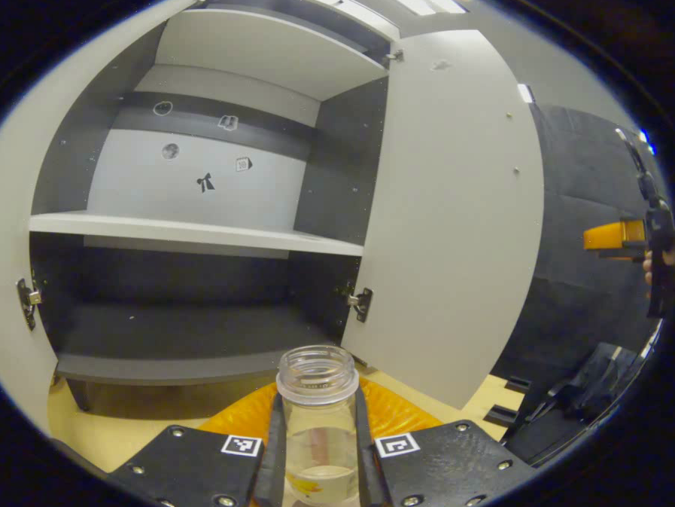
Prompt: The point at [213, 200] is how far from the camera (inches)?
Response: 18.4

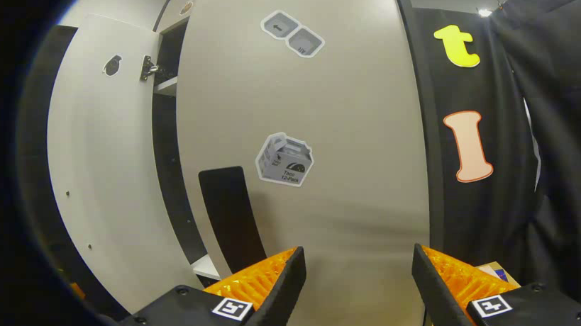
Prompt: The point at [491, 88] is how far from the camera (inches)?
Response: 23.8

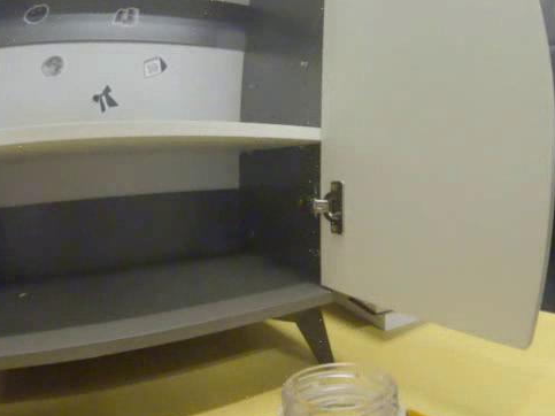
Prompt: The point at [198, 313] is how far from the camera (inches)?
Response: 14.7

